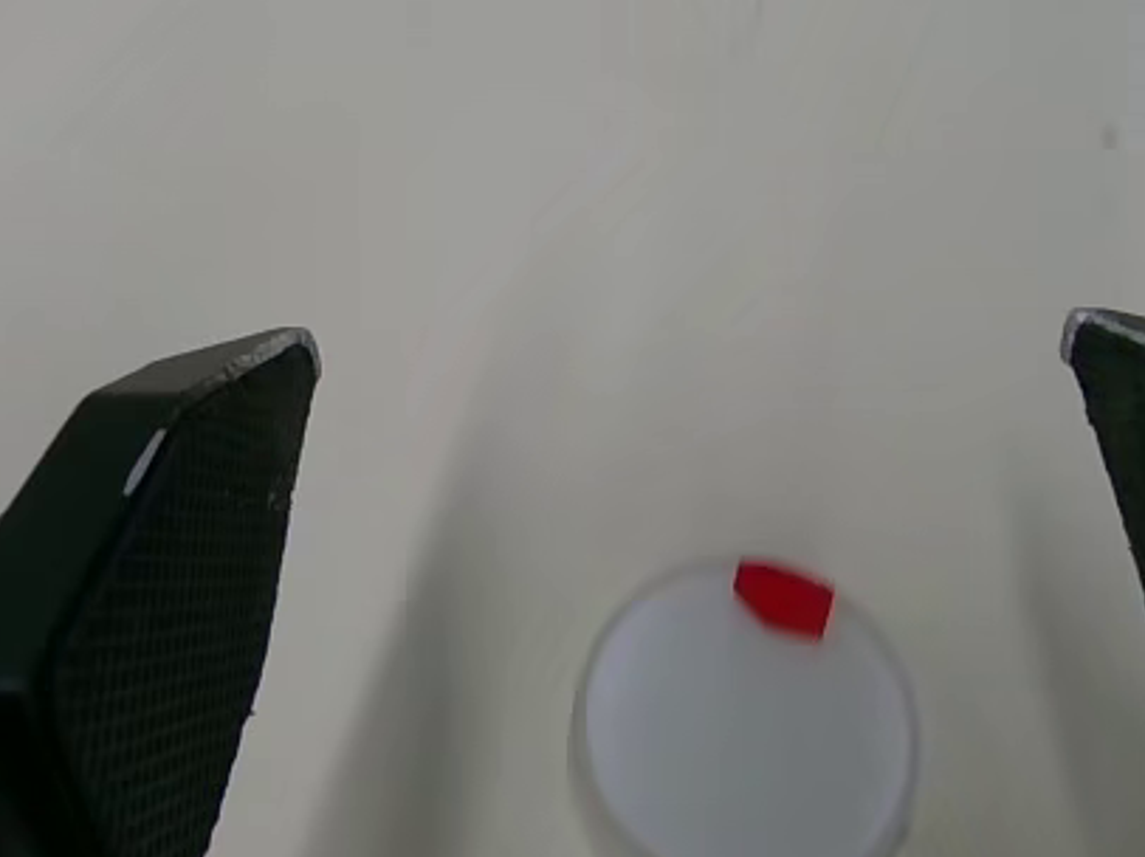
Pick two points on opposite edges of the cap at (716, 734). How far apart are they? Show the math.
Physical span ~ 3.7 cm
Edges: (573, 734), (917, 734)
Span in pixels = 917 - 573 = 344 px
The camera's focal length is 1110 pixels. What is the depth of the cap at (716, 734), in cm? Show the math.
Depth = focal length * physical span / span in pixels = 1110 * 3.7 / 344 = 11.9 cm
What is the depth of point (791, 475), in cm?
15.2
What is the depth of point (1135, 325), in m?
0.094
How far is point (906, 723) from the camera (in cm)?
12.0
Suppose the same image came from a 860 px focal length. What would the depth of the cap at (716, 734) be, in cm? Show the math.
Depth = focal length * physical span / span in pixels = 860 * 3.7 / 344 = 9.2 cm
